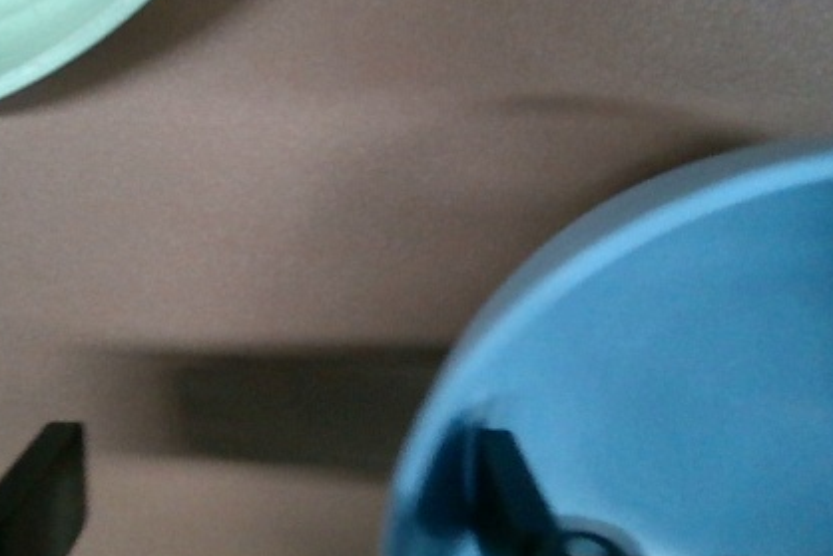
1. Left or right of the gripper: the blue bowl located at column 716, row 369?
right
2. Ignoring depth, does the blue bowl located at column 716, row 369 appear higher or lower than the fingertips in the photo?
higher
